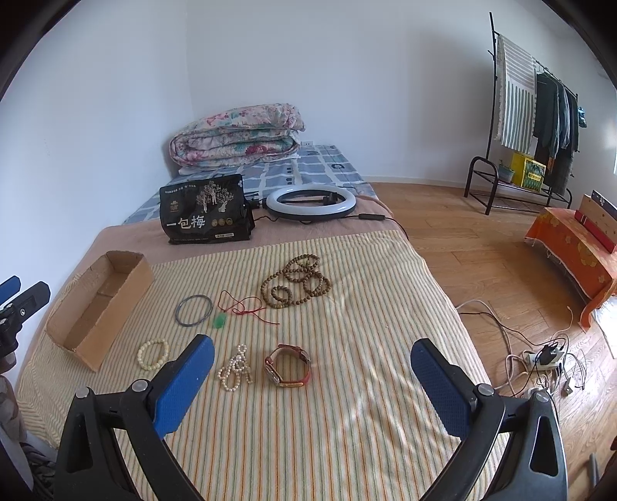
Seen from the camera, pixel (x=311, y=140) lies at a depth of 155 centimetres.
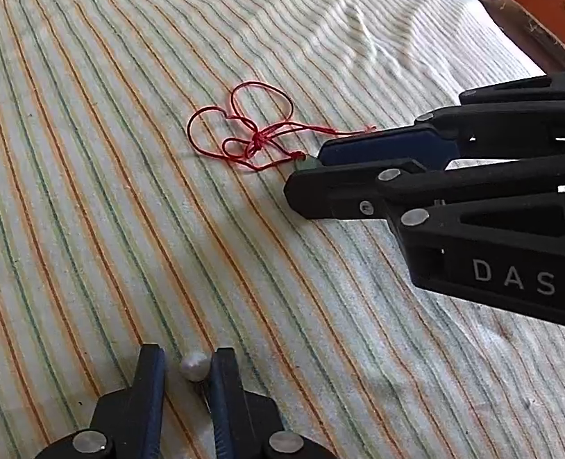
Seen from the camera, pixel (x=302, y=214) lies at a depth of 16 centimetres.
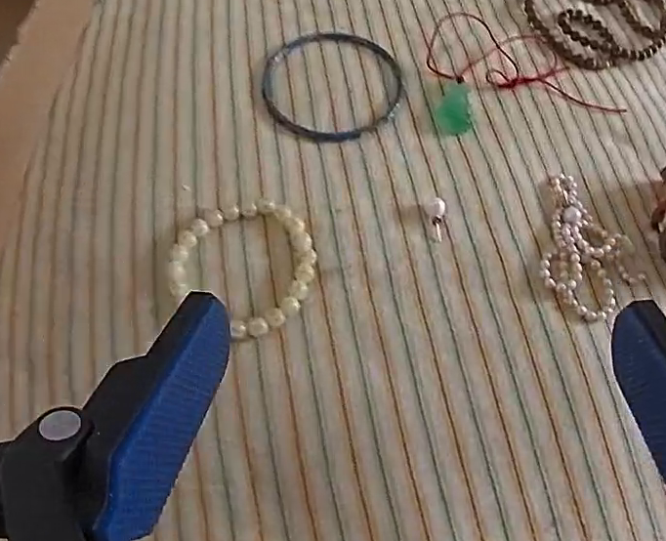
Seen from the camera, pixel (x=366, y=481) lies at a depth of 21 centimetres.
